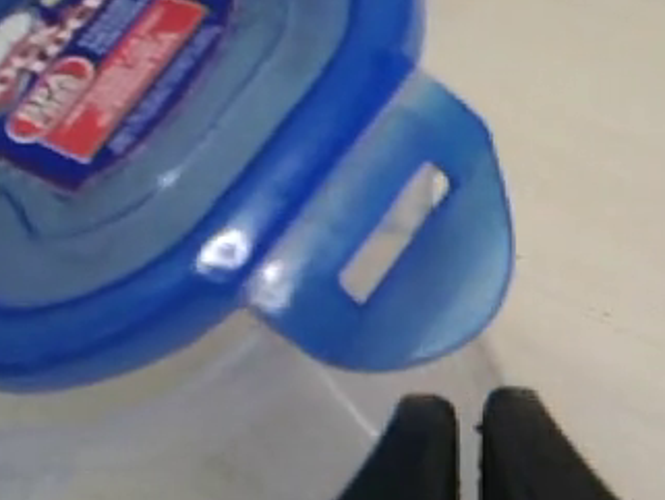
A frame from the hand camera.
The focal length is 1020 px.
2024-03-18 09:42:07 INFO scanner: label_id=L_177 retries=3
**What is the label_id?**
The label_id is L_177.

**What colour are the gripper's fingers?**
The gripper's fingers are black.

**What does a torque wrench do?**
A torque wrench tightens a bolt or nut to a set amount of turning force.

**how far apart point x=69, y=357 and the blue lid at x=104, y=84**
4 cm

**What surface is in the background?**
A plain, pale beige surface

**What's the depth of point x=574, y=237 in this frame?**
31 cm

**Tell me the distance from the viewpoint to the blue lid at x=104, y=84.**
13 cm

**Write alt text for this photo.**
A close-up of a clear container with a blue plastic lid and a slotted side tab, with black gripper fingers at the bottom edge.

